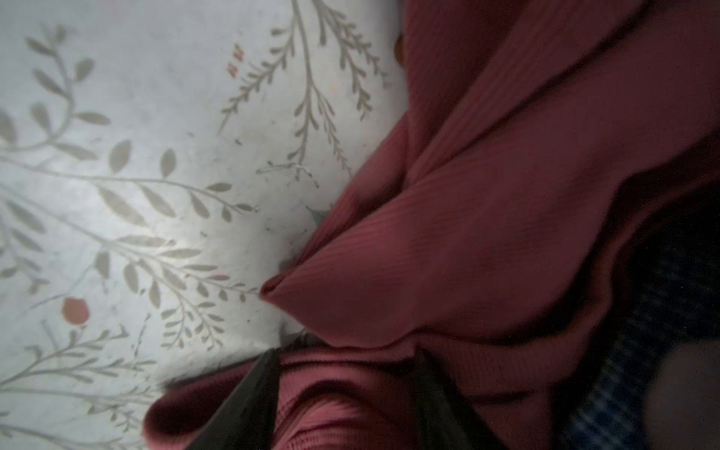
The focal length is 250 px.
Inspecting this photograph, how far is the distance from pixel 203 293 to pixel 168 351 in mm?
26

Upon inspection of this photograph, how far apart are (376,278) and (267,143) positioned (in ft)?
0.155

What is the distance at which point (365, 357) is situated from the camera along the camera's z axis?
3.68 inches

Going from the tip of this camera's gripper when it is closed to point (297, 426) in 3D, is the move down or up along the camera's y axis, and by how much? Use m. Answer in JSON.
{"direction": "down", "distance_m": 0.021}

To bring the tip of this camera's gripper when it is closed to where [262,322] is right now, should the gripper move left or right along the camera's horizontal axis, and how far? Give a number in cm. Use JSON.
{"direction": "left", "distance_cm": 3.1}

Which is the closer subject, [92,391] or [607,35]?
[607,35]

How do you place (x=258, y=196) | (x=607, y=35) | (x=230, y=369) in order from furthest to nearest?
(x=230, y=369) → (x=258, y=196) → (x=607, y=35)

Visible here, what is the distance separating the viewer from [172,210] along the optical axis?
69mm

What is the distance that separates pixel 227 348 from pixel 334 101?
9.0 cm

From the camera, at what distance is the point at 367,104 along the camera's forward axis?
0.072m

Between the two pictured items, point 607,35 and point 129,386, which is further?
point 129,386

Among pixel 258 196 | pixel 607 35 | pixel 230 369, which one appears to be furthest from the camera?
pixel 230 369

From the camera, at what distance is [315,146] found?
73 millimetres

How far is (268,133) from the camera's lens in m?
0.068

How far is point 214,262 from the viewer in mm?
79

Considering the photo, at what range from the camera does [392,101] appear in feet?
0.243

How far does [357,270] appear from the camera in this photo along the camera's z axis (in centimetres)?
7.3

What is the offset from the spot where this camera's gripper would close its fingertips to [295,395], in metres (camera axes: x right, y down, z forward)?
(-0.019, 0.012, 0.001)

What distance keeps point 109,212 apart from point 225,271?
0.107 ft

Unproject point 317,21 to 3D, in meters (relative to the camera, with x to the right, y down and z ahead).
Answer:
(-0.007, -0.045, 0.061)

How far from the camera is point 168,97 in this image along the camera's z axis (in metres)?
0.058

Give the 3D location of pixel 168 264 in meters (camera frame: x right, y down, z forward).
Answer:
(-0.053, 0.012, 0.075)

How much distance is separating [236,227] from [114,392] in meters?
0.073

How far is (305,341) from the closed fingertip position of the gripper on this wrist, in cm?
2.0

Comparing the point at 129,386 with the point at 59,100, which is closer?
the point at 59,100

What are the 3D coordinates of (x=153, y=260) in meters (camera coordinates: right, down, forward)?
(-0.056, 0.011, 0.073)

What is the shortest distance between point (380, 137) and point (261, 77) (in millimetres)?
36
